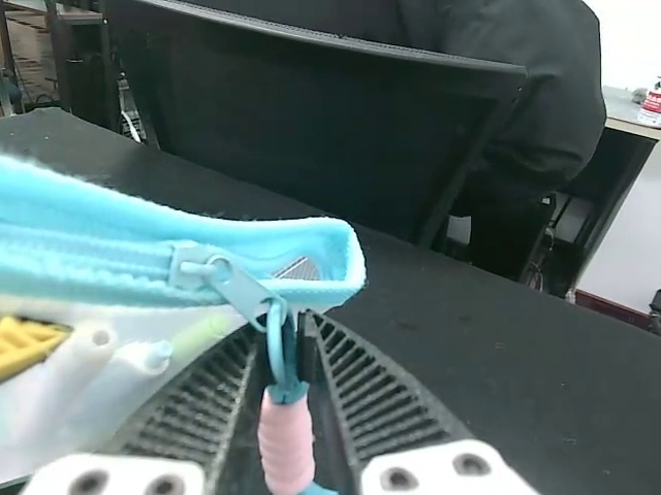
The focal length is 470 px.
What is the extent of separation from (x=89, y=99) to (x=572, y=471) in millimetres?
2119

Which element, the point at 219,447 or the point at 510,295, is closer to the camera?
the point at 219,447

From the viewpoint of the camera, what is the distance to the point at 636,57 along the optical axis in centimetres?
122.7

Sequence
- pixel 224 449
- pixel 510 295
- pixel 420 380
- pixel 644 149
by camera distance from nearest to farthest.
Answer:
pixel 224 449, pixel 420 380, pixel 510 295, pixel 644 149

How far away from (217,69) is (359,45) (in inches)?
6.45

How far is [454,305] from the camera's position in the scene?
38.3 centimetres

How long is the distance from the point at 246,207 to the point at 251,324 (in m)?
0.36

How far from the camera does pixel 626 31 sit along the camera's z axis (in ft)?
3.96

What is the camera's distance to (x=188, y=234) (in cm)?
11.0

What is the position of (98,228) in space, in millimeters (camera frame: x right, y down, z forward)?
(-47, -3, 97)

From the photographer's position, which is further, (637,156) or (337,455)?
(637,156)

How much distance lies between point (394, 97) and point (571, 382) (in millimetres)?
276

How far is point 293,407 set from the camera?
0.441ft

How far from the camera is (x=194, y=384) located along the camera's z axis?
0.327 feet

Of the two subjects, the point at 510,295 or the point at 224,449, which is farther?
the point at 510,295

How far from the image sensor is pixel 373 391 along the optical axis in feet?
0.33

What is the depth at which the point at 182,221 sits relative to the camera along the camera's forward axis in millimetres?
109

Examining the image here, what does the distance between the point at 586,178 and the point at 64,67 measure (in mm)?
1856

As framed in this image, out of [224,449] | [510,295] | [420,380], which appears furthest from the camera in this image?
[510,295]

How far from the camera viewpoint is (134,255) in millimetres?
101

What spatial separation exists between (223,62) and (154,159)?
14.1 centimetres

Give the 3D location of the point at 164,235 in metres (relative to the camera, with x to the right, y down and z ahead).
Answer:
(-0.036, -0.001, 0.106)

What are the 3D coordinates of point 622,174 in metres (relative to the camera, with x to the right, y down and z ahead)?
(0.726, -0.164, 1.143)
